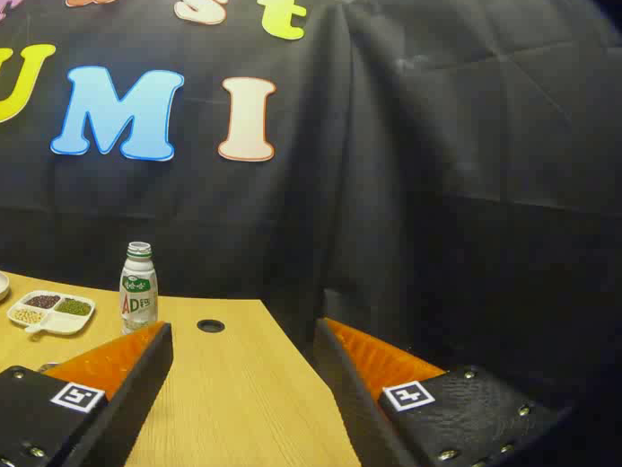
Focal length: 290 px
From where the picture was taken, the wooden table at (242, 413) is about 27.7 centimetres away.
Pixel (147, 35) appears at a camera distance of 60.0 centimetres.
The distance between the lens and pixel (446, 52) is 60.6 centimetres.
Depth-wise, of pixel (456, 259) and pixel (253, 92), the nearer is pixel (456, 259).
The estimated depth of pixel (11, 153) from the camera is 45.1 centimetres.
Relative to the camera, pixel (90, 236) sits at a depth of 61.6 centimetres.
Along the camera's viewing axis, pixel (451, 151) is 62.0 centimetres out.
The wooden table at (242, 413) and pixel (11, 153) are 89.5 centimetres apart.
